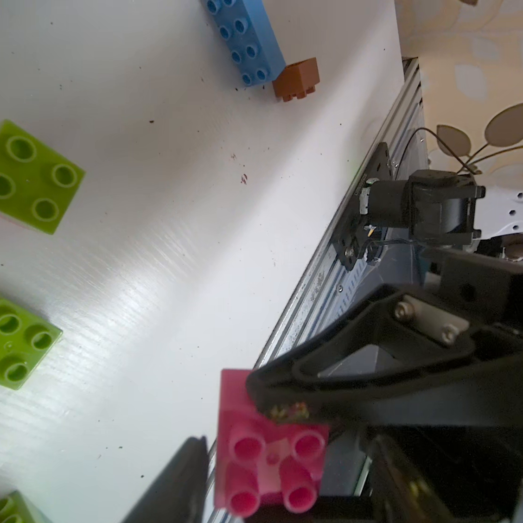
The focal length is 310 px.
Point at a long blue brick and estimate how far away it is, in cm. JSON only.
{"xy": [258, 56], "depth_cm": 23.3}
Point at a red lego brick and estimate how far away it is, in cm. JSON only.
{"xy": [296, 82], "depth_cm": 27.2}
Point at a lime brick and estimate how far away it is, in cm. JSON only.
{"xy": [2, 341], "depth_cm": 14.4}
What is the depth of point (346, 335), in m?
0.11
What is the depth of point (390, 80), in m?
0.48
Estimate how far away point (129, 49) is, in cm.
18.5
